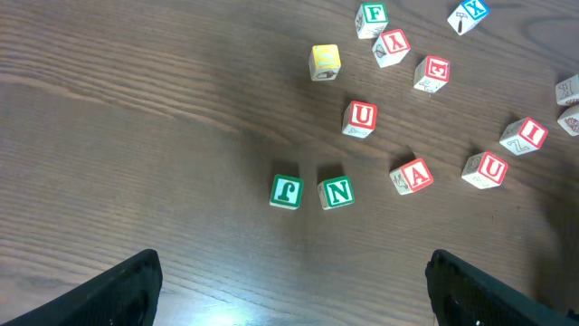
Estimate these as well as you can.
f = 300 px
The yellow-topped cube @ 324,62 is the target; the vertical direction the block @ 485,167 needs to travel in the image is up.
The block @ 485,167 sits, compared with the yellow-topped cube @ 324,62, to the right in the photo.
